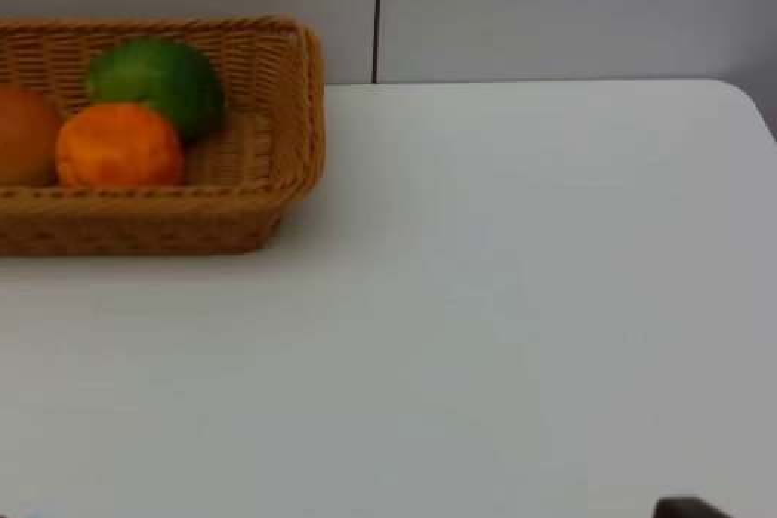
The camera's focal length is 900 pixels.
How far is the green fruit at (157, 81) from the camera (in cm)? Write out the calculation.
Actual span ≈ 8.8 cm
Edge pixels: (99, 56), (223, 109)
Span in pixels = √((223 − 99)² + (109 − 56)²) = 135 px
Distance = focal length × actual span / span in pixels = 900 × 8.8 / 135 = 58.7 cm
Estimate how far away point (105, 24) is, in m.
0.625
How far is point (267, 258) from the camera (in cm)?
56.0
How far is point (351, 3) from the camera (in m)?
0.644
